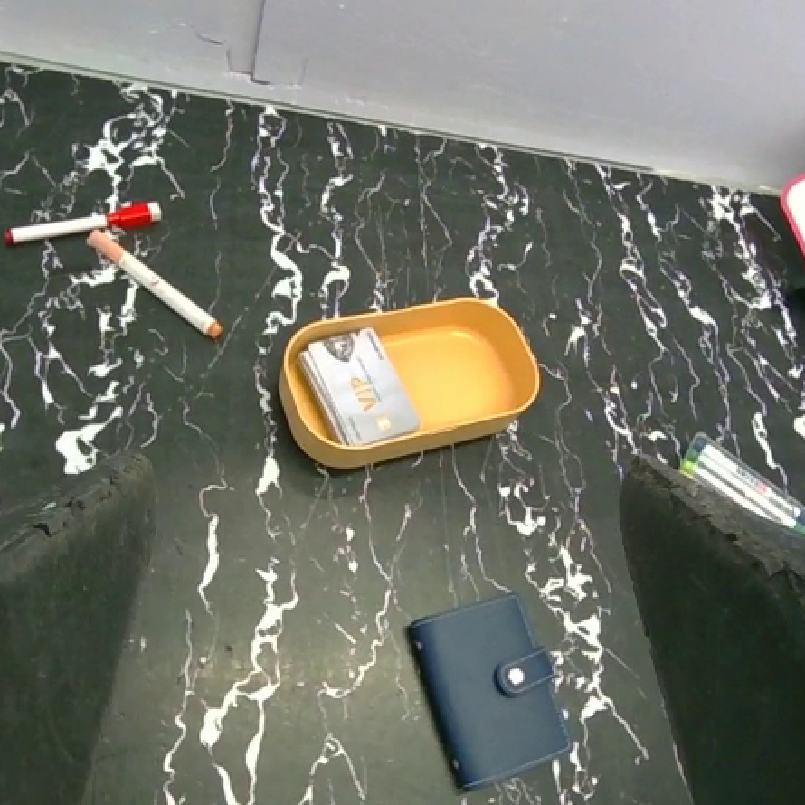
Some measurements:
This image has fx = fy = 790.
### how far in front of the tool tip is the wallet at 483,664, along the approach
Roughly is fine.
4 in along the approach axis.

### do i go right to grab the wallet at 483,664? Return a boolean.
True

